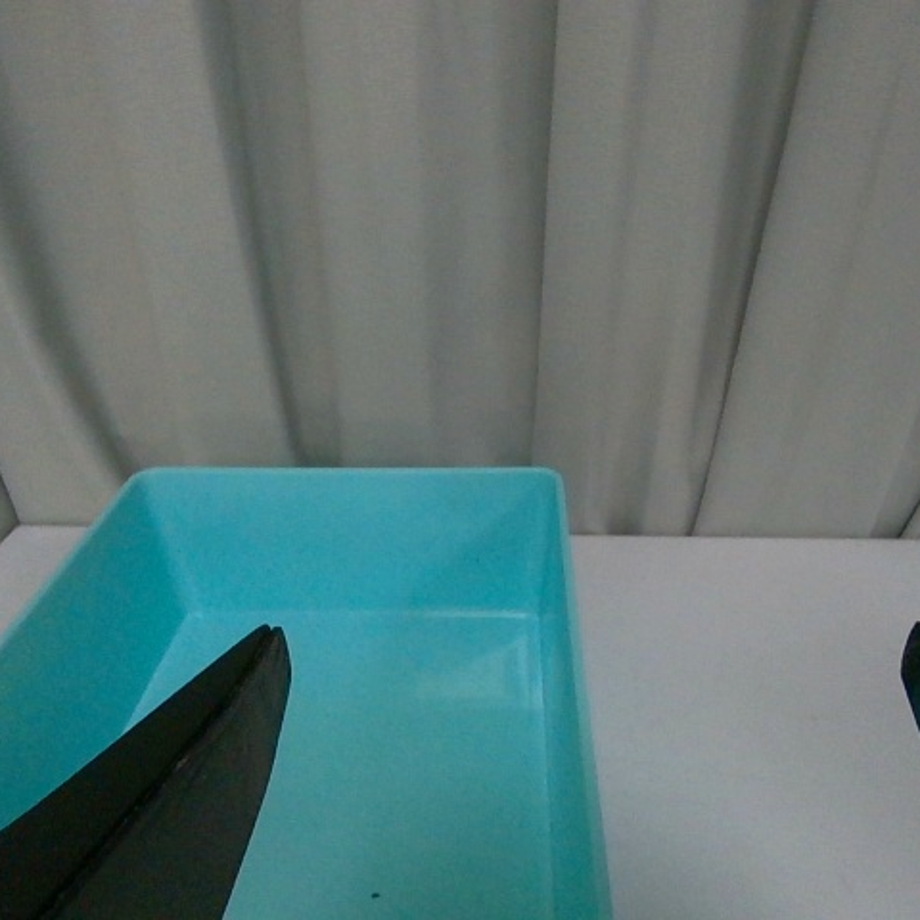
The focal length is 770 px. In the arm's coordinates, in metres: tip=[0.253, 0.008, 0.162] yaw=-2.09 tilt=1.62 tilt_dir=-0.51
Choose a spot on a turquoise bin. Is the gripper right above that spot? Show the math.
Turquoise bin: at (566, 575)
Going straight down, the gripper lands: below the picture
Offset right in the picture ≈ 0.018 m
Offset up in the picture ≈ 0.207 m
Picture right, in the arm's axes = (cos(yaw), sin(yaw)) = (cos(-2.09), sin(-2.09)) = (-0.496, -0.868)
Picture up, in the arm's axes = (-sin(yaw), cos(yaw)) = (0.868, -0.496)
Move = offset right × picture right + offset up × picture up = 0.018 × (-0.496, -0.868) + 0.207 × (0.868, -0.496) = (0.171, -0.118) m
Target = tip + move = (0.253, 0.008) + (0.171, -0.118) = (0.424, -0.110) m
Distance to move = √(0.171² + (-0.118)²) = 0.208 m
Lined up (within 0.02 m)? 0.208 ≥ 0.02, so no
